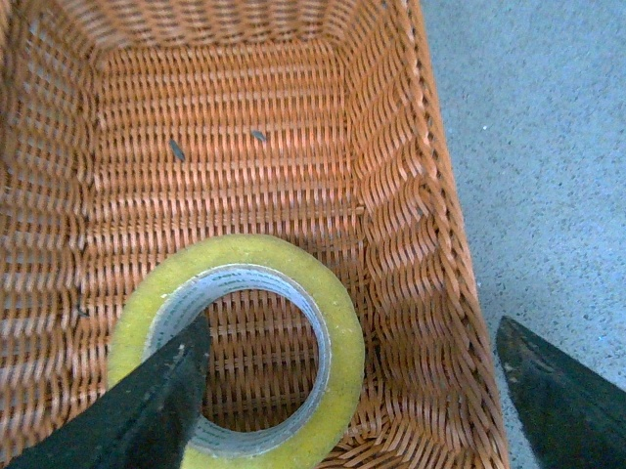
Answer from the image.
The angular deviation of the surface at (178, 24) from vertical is 27 deg.
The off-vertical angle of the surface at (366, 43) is 27 deg.
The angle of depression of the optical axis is 72 deg.
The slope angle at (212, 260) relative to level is 5 deg.
